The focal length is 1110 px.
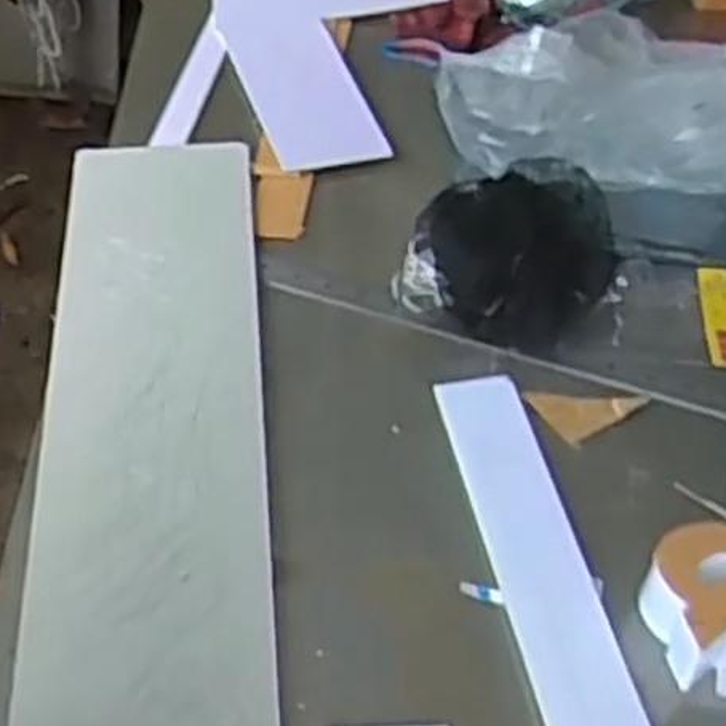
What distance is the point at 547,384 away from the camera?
2.426 feet

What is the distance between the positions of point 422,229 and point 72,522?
0.330 m

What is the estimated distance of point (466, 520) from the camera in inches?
26.05

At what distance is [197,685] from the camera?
56.8cm

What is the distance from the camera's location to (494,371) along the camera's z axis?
74.3 centimetres

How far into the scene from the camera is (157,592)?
1.968 ft

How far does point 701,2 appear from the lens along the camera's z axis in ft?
3.703

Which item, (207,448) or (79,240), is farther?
(79,240)

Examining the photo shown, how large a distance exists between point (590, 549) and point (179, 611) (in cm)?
23.8

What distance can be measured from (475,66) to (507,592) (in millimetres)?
379

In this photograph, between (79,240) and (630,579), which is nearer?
(630,579)

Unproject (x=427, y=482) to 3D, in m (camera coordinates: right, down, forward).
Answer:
(0.039, 0.074, 0.682)

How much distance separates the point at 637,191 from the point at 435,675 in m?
0.415

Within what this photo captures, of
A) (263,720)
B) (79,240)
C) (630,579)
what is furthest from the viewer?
(79,240)

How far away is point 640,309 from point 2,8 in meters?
1.642

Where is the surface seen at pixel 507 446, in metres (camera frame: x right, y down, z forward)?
(0.089, 0.053, 0.700)

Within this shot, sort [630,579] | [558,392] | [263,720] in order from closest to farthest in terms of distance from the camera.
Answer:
[263,720] → [630,579] → [558,392]

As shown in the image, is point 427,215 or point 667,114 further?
point 667,114

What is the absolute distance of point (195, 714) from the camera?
1.832 feet

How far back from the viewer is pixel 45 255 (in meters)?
1.976

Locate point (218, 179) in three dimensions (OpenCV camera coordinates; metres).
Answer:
(-0.116, -0.145, 0.877)

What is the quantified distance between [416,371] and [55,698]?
1.040ft

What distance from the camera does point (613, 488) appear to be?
2.221 feet
